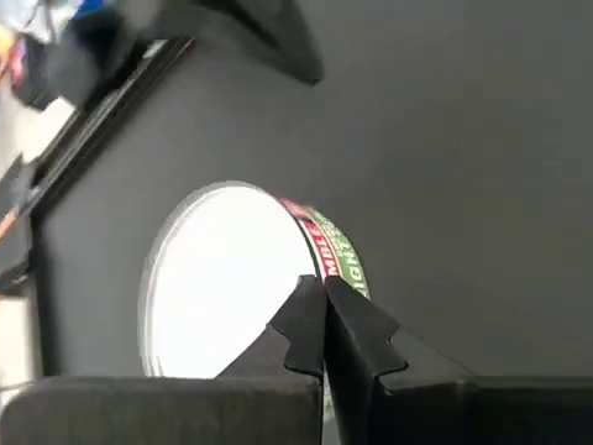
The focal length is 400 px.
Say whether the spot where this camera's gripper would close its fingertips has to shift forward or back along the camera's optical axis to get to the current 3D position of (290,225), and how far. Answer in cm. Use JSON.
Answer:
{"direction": "forward", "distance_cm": 2.1}

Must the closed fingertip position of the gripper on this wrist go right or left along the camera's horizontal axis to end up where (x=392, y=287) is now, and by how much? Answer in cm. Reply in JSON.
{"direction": "right", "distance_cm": 4.9}

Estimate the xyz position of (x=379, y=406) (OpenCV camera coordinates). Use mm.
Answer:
(13, 29, 63)

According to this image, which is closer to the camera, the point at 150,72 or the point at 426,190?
the point at 426,190

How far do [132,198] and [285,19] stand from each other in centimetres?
29.4

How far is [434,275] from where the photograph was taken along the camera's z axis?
0.23m

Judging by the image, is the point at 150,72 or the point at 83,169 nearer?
the point at 150,72

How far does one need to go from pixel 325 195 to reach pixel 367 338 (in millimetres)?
216

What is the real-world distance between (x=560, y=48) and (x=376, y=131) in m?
0.11

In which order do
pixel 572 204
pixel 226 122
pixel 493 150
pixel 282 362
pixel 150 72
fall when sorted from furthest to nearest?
pixel 150 72
pixel 226 122
pixel 493 150
pixel 572 204
pixel 282 362

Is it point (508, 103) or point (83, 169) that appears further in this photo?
point (83, 169)

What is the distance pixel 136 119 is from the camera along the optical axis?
0.45 meters

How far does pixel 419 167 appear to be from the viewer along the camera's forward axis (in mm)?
248

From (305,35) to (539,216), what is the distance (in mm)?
149

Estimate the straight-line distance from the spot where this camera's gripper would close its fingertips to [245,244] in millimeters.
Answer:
44

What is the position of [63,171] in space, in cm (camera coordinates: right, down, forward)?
(-29.7, -6.5, 50.1)

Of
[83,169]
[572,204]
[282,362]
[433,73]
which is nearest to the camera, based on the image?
[282,362]

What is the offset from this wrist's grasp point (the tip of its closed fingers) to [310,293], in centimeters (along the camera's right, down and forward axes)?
(-0.5, -0.4, -2.1)

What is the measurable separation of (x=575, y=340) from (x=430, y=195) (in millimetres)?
102

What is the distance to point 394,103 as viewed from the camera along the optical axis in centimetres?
26.8

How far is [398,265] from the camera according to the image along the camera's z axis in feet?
0.79

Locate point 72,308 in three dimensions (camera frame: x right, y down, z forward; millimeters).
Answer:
(-250, 96, 438)

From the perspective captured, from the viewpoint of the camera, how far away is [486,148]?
22.8 cm

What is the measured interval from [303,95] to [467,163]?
141 mm

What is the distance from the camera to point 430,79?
0.842 feet

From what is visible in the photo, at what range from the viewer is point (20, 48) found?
2.32 metres

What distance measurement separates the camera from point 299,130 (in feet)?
1.01
